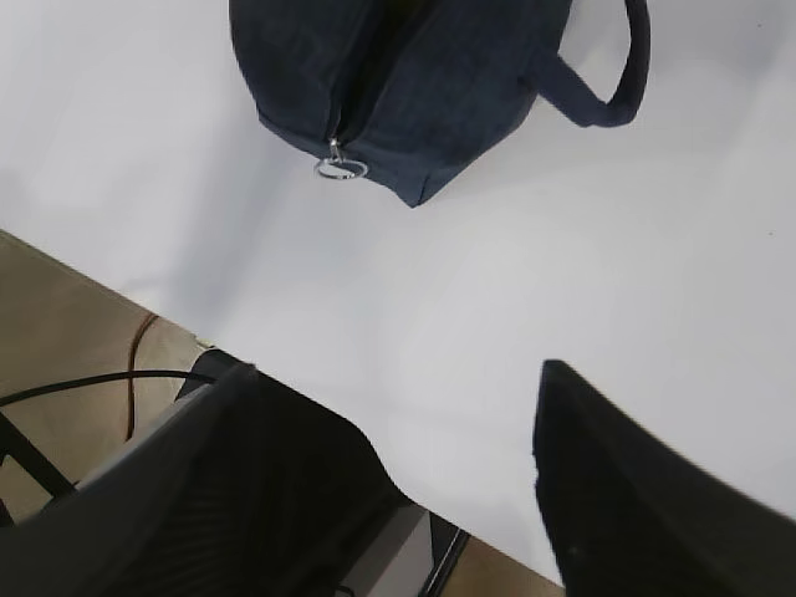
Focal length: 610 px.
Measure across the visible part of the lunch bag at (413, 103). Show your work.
True span ≈ 19.6 cm
Opposite edges: (255, 103), (639, 103)
Span in pixels = 639 − 255 = 384 px
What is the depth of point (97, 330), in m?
1.499
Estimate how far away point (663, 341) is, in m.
0.390
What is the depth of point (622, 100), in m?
0.321
